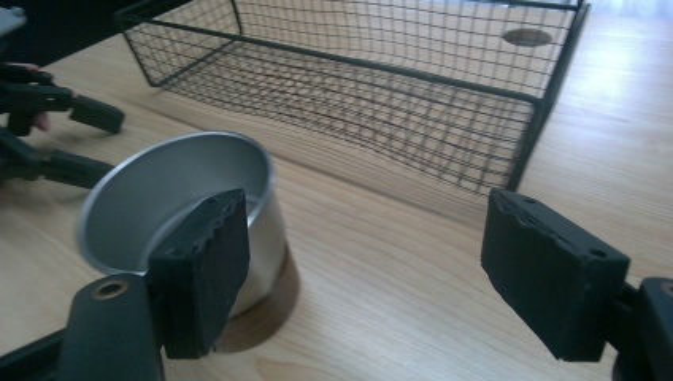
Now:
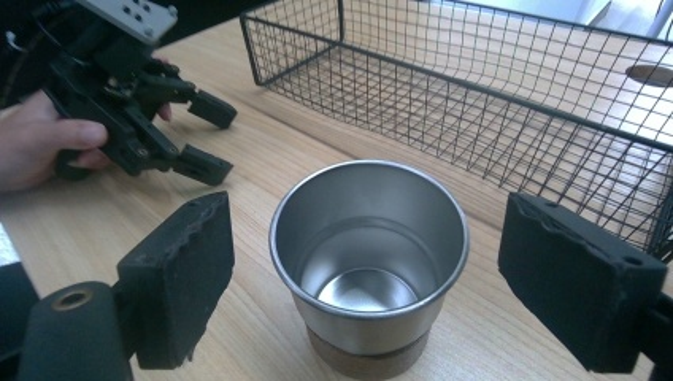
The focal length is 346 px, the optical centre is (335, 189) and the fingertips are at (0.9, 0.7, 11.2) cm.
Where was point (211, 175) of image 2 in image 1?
[88, 178]
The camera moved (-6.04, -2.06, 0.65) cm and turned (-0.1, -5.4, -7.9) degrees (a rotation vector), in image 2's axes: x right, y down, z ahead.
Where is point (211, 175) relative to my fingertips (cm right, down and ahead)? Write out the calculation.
In image 1: (88, 178)
Lens distortion: small
Without the rotation = (88, 178) rotated by (0.1, 5.4, 7.9) degrees = (138, 148)
Shift in x = 138 - 211 = -73 px
Pixels from centre = 138 - 335 = -197 px
Depth = (focal length * move right - pixels from centre * move ahead) / shift = (346 * (-6.04) - (-197) * 0.65) / (-73) = (-2089.84 - (-128.05)) / (-73) = -1961.79 / (-73) = 26.9 cm
Right of the camera = (x - centre x) * depth / focal length = (211 - 335) * 26.9 / 346 = -9.6 cm
Down from the camera = (y - centre y) * depth / focal length = (175 - 189) * 26.9 / 346 = -1.1 cm
Offset = (right, down, depth) - fingertips = (-9.6, -1.1, 26.9) - (0.9, 0.7, 11.2) = (-10.5, -1.8, 15.7) cm
Would closing now pinch that exact spot? no
